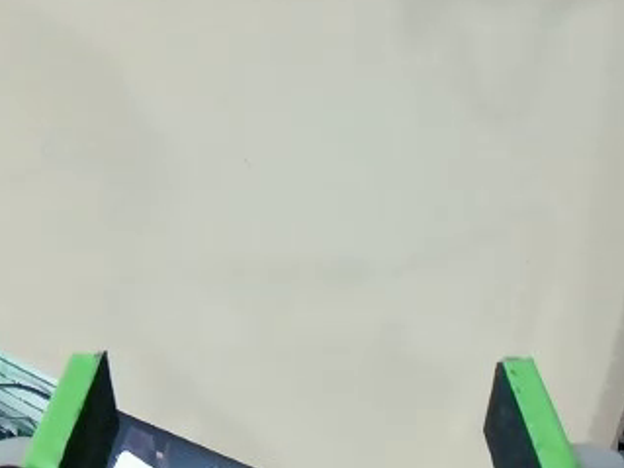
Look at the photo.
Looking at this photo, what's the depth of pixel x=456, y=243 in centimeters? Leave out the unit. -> 28
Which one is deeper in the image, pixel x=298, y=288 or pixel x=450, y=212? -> pixel x=298, y=288
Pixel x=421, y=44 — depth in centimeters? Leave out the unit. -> 24
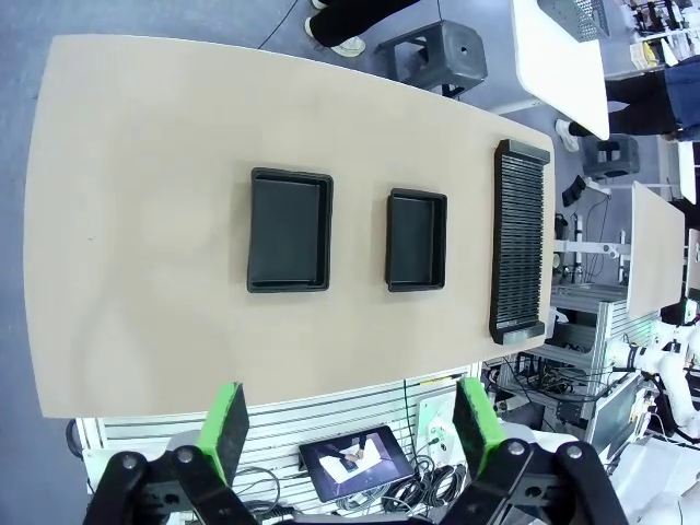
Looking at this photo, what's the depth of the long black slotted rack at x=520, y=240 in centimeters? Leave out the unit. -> 90
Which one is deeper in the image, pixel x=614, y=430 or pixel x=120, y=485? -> pixel x=614, y=430
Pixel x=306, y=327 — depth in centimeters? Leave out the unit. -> 67
